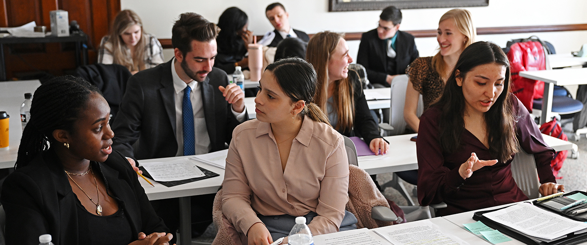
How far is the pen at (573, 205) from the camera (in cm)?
167.0
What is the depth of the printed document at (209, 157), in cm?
231.4
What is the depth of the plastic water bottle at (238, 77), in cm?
372.3
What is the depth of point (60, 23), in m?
4.59
